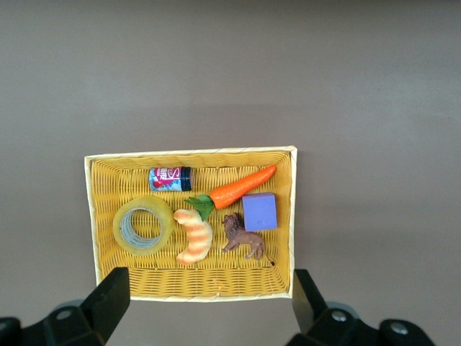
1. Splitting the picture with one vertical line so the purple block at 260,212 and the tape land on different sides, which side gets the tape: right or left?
left
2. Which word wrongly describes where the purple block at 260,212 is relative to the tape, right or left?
left
